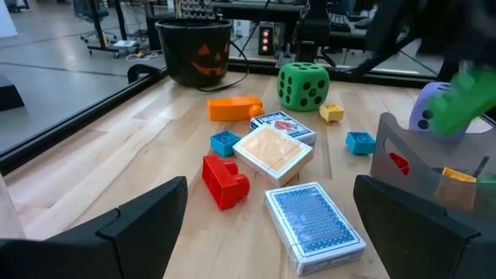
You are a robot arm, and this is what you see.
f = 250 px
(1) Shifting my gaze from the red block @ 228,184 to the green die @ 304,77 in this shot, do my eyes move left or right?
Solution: Right
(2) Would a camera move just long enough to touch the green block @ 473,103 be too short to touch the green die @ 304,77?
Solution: Yes
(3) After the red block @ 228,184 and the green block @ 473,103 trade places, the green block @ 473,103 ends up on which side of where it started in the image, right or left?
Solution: Left
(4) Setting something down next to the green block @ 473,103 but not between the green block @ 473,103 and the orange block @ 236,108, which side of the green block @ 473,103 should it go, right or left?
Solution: Right
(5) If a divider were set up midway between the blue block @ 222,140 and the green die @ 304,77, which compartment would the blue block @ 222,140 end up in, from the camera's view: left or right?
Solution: Left
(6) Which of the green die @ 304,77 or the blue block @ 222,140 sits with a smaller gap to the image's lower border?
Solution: The blue block
